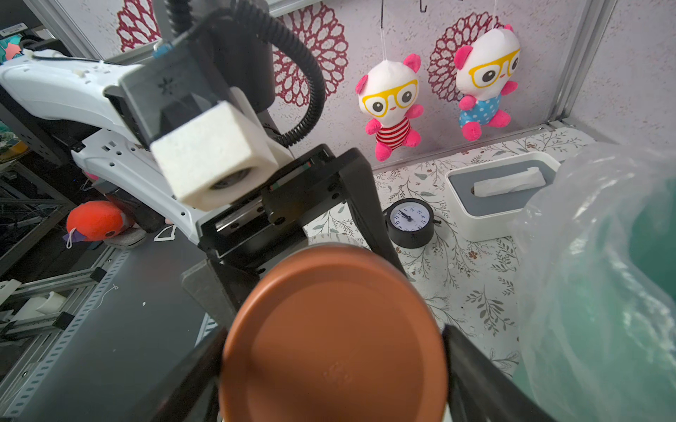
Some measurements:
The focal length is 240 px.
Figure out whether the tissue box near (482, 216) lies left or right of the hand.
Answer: Right.
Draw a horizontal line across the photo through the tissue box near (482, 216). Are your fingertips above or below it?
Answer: Below.
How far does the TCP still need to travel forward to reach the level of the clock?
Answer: 33.6 centimetres.
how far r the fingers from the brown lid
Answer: 2.1 centimetres.
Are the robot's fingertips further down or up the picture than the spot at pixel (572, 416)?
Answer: Up.
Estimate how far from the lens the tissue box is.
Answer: 38.3 centimetres.
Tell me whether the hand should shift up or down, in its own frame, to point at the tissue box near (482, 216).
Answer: Down.
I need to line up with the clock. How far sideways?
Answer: Right 13.9 centimetres.
